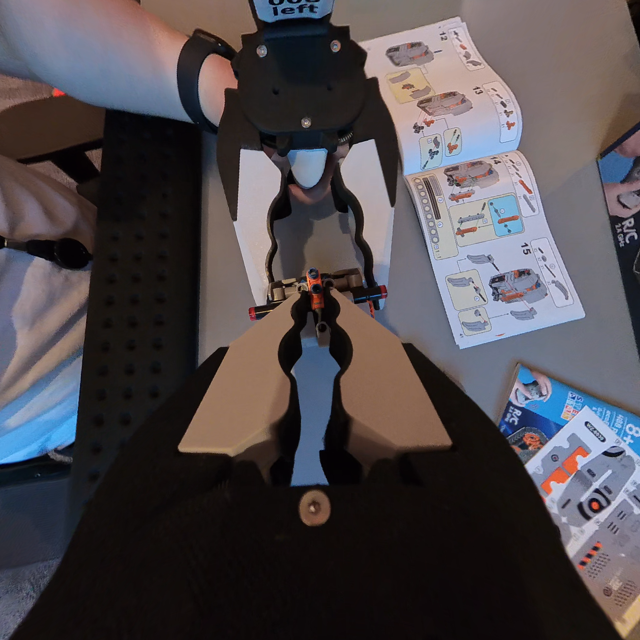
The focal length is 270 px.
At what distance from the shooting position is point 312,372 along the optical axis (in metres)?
0.259

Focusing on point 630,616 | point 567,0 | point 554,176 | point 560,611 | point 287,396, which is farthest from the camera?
point 567,0

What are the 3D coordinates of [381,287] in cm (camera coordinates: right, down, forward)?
(3.6, -1.9, 16.0)

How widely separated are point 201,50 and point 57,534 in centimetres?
53.0

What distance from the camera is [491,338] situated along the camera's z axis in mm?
259

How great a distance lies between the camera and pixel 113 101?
9.91 inches

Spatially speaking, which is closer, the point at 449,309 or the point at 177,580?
the point at 177,580

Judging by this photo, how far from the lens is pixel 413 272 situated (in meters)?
0.273

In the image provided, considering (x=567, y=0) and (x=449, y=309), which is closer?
(x=449, y=309)

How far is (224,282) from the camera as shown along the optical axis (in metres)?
0.276

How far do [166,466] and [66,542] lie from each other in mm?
273

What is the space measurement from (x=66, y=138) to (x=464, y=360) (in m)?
0.614

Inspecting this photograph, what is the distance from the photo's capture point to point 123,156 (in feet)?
0.912

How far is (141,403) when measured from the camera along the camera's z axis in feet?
0.782

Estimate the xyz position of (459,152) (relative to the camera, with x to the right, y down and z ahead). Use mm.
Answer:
(144, -173, 281)

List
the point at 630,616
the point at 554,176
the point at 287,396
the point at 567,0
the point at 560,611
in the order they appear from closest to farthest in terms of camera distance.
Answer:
the point at 560,611 < the point at 287,396 < the point at 630,616 < the point at 554,176 < the point at 567,0

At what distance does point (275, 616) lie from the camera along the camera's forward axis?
3.9 centimetres

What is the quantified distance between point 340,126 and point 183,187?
191 millimetres

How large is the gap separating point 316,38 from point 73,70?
0.231 m

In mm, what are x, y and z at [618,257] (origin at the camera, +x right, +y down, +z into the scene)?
(292, -62, 267)

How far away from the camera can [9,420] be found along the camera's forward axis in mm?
277

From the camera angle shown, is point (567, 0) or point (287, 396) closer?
point (287, 396)

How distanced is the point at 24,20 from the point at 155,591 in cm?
38.3
